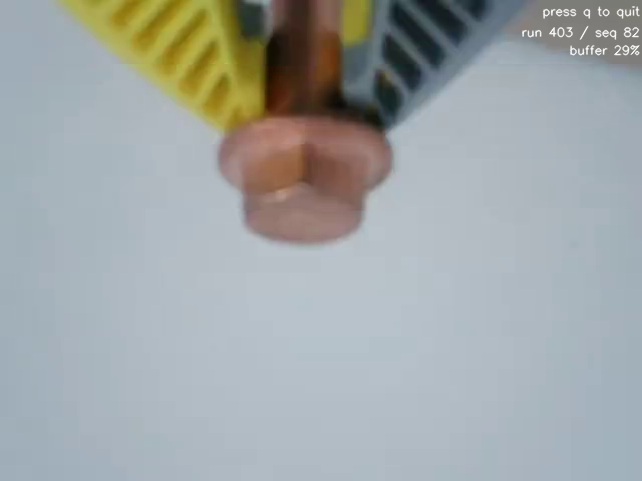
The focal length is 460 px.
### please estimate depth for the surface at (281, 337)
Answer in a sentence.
It's 15.4 inches away.

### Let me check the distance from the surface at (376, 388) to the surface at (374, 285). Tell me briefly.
Looks like 3.5 inches.

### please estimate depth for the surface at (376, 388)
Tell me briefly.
15.5 inches or so.

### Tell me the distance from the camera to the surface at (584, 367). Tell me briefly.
Close to 15.9 inches.

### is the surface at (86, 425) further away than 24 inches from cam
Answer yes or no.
no

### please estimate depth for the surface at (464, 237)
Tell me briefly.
Approximately 15.5 inches.

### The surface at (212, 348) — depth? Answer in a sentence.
That's 15.3 inches.

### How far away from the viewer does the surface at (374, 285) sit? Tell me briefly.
Maybe 15.5 inches.

